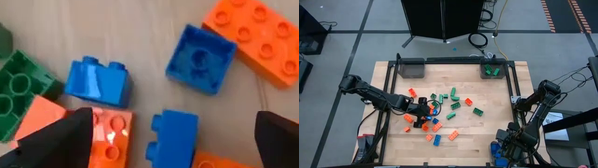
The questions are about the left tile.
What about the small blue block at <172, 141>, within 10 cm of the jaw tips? Yep.
